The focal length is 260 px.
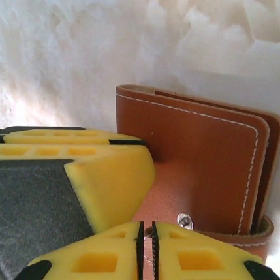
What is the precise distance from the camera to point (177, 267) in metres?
0.06

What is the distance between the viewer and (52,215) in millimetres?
82

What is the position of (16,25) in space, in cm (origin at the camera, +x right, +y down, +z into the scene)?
(-10.3, -9.7, 21.5)

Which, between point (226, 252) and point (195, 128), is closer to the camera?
point (226, 252)

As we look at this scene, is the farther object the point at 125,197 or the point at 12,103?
the point at 12,103

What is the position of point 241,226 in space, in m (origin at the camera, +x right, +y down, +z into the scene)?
(0.037, 0.031, 0.091)

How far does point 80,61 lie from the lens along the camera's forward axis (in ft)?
0.54

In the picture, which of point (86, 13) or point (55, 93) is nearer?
point (86, 13)

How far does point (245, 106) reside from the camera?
9.5 cm

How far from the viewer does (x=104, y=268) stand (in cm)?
7.2

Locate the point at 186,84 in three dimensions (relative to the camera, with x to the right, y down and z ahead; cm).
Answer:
(2.0, -2.4, 11.1)

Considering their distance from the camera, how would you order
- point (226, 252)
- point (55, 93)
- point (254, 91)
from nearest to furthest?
1. point (226, 252)
2. point (254, 91)
3. point (55, 93)

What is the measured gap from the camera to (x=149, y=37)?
118mm

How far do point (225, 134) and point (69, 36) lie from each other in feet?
0.41

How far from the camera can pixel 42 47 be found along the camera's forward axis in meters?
0.20

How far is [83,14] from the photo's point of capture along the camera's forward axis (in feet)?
0.49

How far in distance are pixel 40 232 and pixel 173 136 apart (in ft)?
0.20

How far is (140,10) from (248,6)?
5.2cm

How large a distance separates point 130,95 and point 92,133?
26 mm

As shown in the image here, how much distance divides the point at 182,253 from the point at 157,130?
54 mm

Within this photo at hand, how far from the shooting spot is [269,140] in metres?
0.09

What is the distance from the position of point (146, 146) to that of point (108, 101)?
0.05 m

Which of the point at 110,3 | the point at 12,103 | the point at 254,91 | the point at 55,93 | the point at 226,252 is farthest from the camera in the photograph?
the point at 12,103
